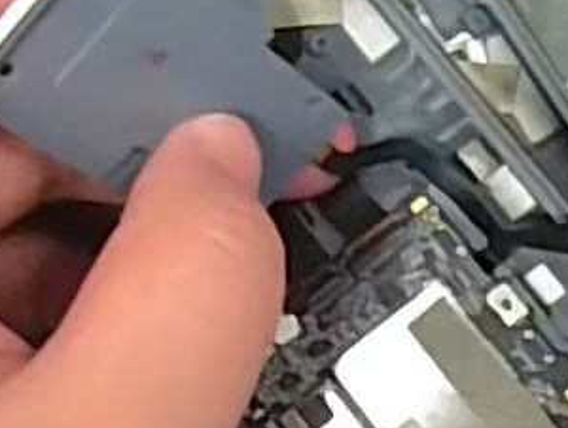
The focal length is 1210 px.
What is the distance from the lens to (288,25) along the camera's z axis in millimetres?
181

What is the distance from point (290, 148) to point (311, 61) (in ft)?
0.086

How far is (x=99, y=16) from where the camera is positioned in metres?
0.134

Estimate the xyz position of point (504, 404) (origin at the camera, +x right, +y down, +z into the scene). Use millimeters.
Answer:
(32, 27, 177)

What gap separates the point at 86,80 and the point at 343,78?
0.174 feet

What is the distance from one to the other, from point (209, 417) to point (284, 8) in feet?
0.249

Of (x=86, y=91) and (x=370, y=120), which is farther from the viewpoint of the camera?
(x=370, y=120)

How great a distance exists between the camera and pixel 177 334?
0.124 metres

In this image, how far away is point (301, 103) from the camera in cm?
15.6

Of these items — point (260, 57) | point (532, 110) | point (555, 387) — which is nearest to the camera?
point (260, 57)

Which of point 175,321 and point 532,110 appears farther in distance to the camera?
point 532,110

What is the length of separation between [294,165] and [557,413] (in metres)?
0.054

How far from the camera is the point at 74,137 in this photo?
0.143 metres

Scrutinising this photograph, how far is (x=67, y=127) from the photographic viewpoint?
14.2 cm

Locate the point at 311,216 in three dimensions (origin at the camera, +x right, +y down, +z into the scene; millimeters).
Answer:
(4, 0, 180)

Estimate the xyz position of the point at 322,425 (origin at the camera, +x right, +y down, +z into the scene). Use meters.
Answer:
(0.006, 0.031, 0.182)

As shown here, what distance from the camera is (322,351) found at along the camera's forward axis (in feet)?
0.597

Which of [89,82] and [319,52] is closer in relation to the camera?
[89,82]

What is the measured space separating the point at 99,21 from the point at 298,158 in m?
0.038

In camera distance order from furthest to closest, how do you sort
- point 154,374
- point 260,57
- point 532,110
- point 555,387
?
point 532,110 > point 555,387 > point 260,57 > point 154,374

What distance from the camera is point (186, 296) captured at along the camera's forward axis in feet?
0.412

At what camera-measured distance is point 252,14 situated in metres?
0.144
